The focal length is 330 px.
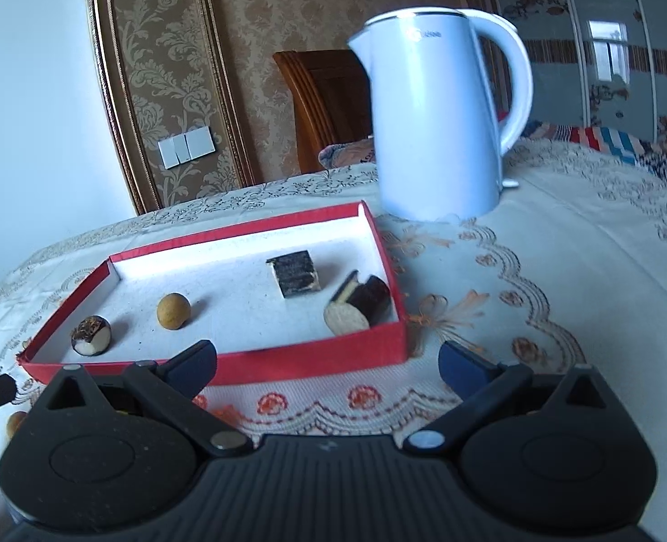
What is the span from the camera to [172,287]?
32.3 cm

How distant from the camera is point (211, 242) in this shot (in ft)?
1.13

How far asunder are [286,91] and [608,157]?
1.10 meters

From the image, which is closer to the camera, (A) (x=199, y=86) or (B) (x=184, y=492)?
(B) (x=184, y=492)

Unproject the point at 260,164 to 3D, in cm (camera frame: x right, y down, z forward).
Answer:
(-26.6, -38.6, 116.6)

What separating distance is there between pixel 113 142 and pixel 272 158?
59.1 centimetres

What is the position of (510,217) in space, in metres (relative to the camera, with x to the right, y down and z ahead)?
(0.189, -0.056, 0.322)

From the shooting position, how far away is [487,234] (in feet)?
0.98

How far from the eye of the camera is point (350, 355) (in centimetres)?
18.1

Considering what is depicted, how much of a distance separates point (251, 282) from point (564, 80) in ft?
11.66

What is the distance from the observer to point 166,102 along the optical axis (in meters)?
0.84

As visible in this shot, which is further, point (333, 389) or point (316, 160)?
point (316, 160)

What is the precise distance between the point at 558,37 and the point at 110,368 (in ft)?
12.27

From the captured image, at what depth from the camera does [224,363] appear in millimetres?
180

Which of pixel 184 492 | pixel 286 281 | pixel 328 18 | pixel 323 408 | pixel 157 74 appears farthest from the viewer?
pixel 328 18

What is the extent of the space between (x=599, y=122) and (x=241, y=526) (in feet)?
11.94

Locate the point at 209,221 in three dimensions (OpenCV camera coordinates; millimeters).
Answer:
(-188, -74, 485)

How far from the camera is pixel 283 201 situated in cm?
49.3

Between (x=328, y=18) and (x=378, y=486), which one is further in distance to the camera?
(x=328, y=18)

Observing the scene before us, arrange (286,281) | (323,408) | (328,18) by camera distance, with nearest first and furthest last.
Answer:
(323,408), (286,281), (328,18)

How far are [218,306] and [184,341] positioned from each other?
4.5 cm

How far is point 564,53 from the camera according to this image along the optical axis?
2.13 meters

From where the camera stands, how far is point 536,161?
0.47 meters
